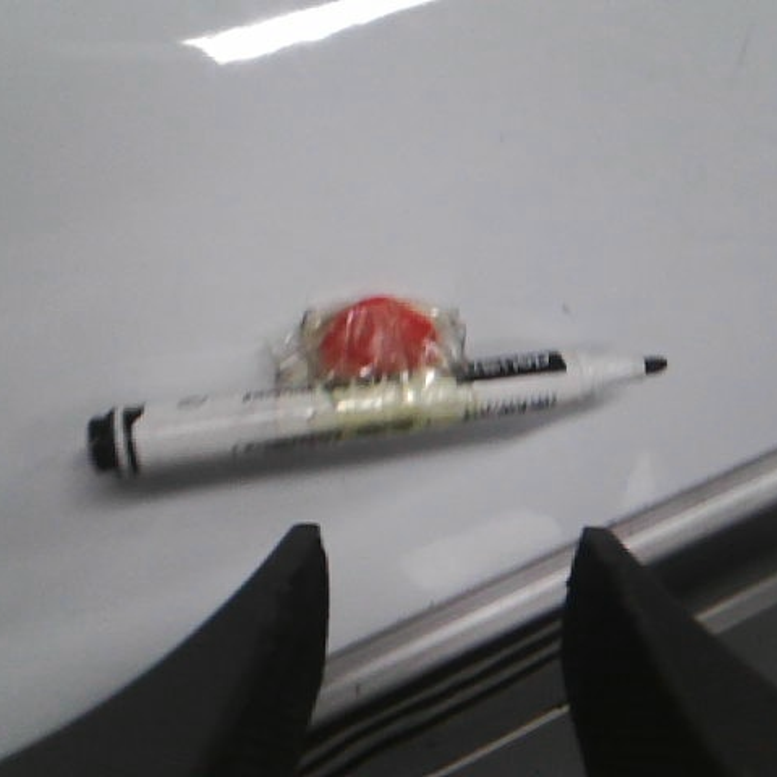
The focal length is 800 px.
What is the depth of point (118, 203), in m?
0.172
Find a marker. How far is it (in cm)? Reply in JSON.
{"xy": [159, 436], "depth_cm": 17.4}
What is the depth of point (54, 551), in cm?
19.2
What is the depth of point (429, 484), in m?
0.222
